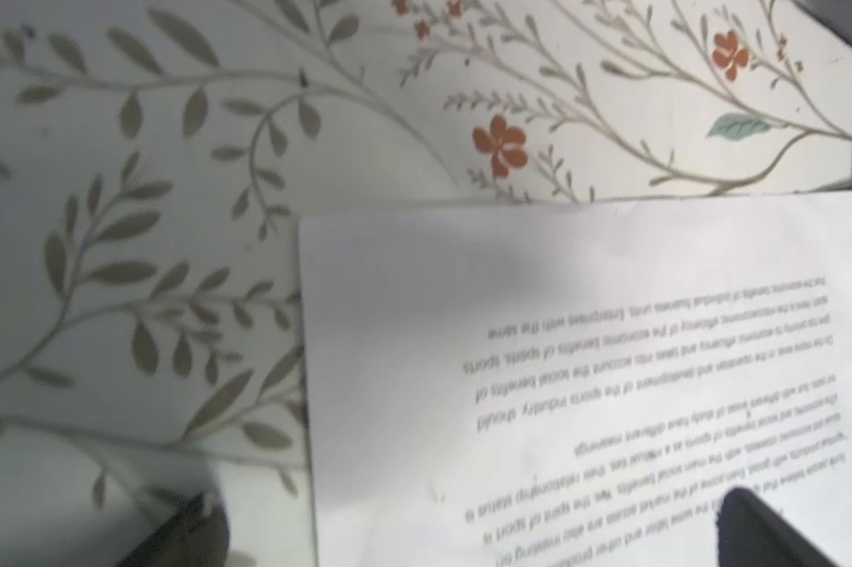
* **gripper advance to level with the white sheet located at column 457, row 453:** 0.9 in.
